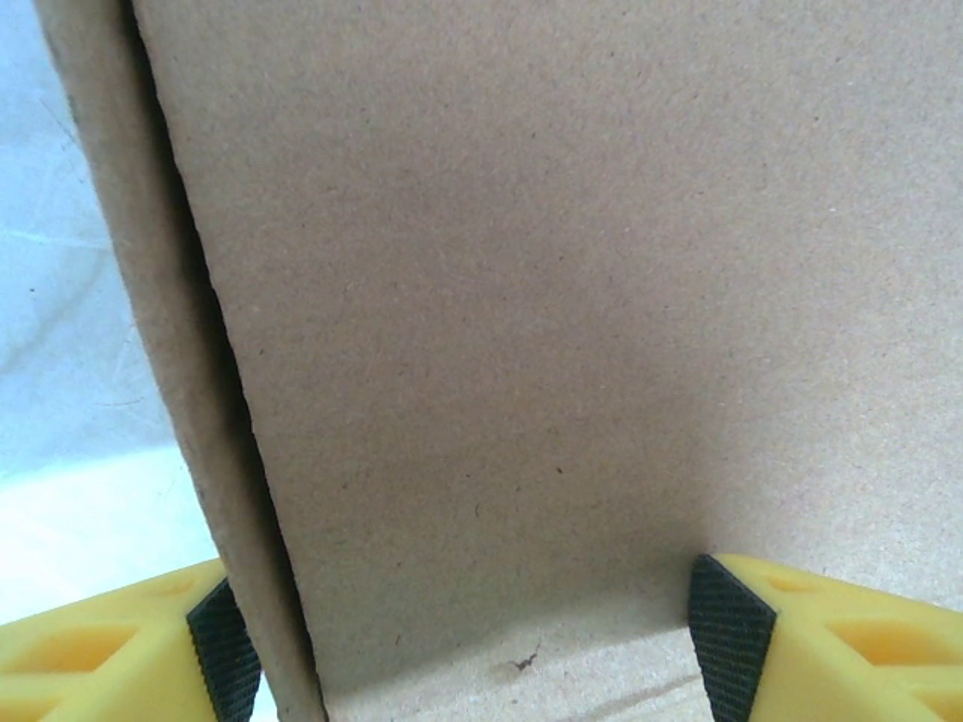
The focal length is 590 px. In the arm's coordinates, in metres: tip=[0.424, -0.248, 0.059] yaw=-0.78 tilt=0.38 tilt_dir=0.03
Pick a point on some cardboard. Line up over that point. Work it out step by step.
Cardboard: at (587, 282)
Where the gripper would land: (478, 586)
Gap right in the image ~ 0.010 m
Gap up in the image ~ 0.048 m
Image right, in the arm's axes = (cos(yaw), sin(yaw)) = (cos(-0.78), sin(-0.78)) = (0.711, -0.703)
Image up, in the arm's axes = (-sin(yaw), cos(yaw)) = (0.703, 0.711)
Move = gap right * image right + gap up * image up = 0.010 * (0.711, -0.703) + 0.048 * (0.703, 0.711) = (0.041, 0.027) m
New position = tip + move = (0.424, -0.248) + (0.041, 0.027) = (0.465, -0.221) m
Distance to move = sqrt(0.041**2 + 0.027**2) = 0.049 m
Lined up to begin with (within 0.02 m)? 0.049 >= 0.02, so no
